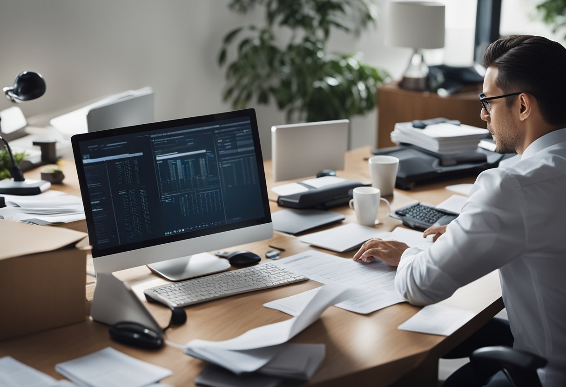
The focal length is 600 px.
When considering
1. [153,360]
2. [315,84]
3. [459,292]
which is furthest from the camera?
[315,84]

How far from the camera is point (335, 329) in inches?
52.9

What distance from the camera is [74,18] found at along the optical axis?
3309 mm

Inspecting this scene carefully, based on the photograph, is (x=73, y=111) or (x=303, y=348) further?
(x=73, y=111)

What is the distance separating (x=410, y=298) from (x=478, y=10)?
155 inches

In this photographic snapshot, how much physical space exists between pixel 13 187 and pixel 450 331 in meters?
1.62

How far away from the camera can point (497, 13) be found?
4.65 metres

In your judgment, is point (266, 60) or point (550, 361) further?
point (266, 60)

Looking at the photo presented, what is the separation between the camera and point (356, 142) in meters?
5.25

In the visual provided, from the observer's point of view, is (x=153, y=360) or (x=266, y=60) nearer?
(x=153, y=360)

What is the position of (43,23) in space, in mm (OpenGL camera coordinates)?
(-1249, 888, -3127)

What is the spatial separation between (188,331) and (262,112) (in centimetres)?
339

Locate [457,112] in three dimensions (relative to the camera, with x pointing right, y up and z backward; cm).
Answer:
(111, 51, -382)

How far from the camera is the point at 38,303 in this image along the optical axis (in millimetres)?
1338

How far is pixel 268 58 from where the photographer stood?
414 cm

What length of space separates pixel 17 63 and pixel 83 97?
1.55 feet

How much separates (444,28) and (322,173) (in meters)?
1.76

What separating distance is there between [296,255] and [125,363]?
0.70 m

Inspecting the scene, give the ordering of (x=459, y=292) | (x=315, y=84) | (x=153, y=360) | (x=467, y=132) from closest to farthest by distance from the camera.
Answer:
(x=153, y=360) < (x=459, y=292) < (x=467, y=132) < (x=315, y=84)

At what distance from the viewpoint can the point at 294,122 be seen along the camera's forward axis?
4.70 m

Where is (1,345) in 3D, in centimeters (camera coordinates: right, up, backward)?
(-60, -33, -129)

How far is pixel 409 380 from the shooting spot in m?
1.35

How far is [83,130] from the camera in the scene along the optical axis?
2736 mm
